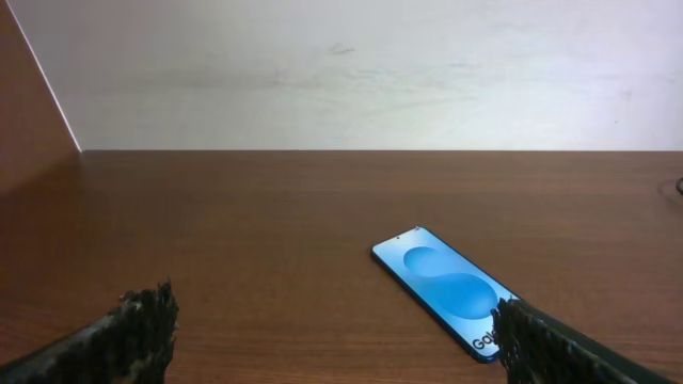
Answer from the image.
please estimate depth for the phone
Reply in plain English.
The phone appears at a camera distance of 32.1 centimeters.

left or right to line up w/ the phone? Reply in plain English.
Measured against the claw, the phone lies right.

